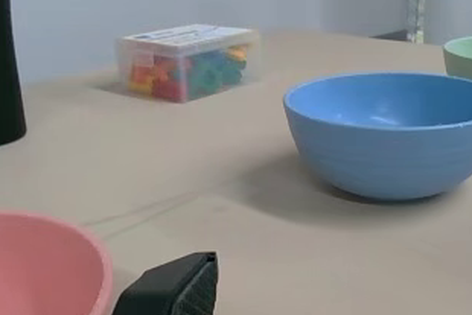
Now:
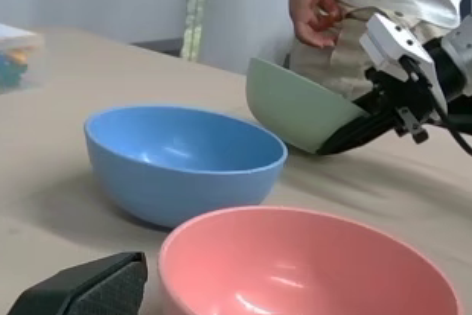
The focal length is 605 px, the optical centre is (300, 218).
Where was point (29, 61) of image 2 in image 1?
[247, 57]
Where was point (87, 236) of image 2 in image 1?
[291, 212]
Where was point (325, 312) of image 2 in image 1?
out of view
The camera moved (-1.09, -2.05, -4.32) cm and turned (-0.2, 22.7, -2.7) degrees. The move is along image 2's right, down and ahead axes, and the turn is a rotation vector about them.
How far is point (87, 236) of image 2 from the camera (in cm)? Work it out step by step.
Same point in image 1: (291, 212)
Lens distortion: small
Without the rotation = (291, 212) rotated by (0.2, -22.7, 2.7) degrees = (37, 203)
Parallax in x = 37 - 87 = -50 px
Pixels from centre = 37 - 300 = -263 px
Depth = (focal length × move right - pixels from centre × move ahead) / parallax = (605 × (-1.09) - (-263) × (-4.32)) / (-50) = (-659.45 - 1136.16) / (-50) = -1795.61 / (-50) = 35.9 cm
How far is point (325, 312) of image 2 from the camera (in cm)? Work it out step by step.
Same point in image 1: out of view, so can't triangulate
Depth ≈ 31.1 cm
